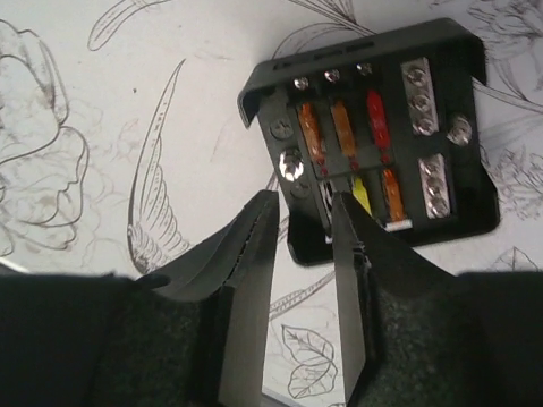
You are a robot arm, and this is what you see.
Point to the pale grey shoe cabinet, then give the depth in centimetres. not in the image
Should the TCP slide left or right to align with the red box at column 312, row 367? not found
